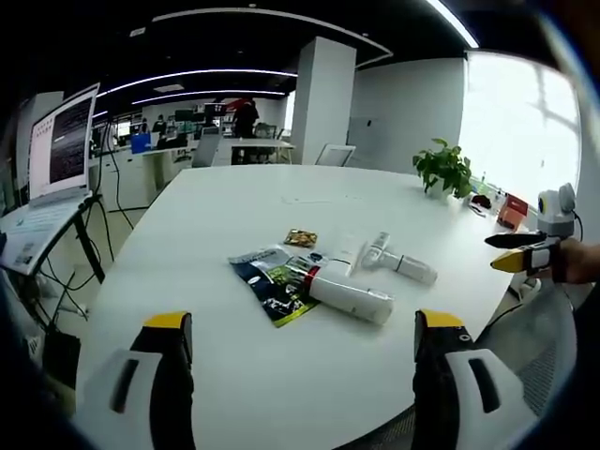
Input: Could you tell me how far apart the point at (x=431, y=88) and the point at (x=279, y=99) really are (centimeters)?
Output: Around 534.6cm, point to point.
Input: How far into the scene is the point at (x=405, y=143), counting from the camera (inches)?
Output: The point at (x=405, y=143) sits about 101.4in away.
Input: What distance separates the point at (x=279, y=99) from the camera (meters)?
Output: 5.861m, roughly.
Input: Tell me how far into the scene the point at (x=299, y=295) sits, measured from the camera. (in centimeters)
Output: Roughly 28.2cm.
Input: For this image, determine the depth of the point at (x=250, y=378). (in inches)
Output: About 6.3in from the camera.
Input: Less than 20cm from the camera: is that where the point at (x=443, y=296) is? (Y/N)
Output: N
